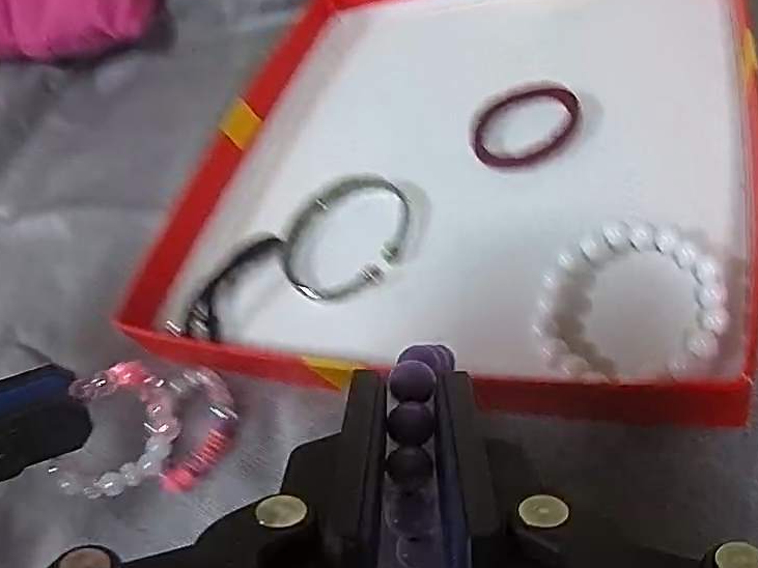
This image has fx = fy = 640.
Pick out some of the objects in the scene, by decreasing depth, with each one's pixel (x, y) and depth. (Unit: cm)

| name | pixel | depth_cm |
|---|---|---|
| black bracelet | [200, 322] | 27.9 |
| dark red bracelet | [213, 392] | 25.7 |
| white bead bracelet | [565, 301] | 20.9 |

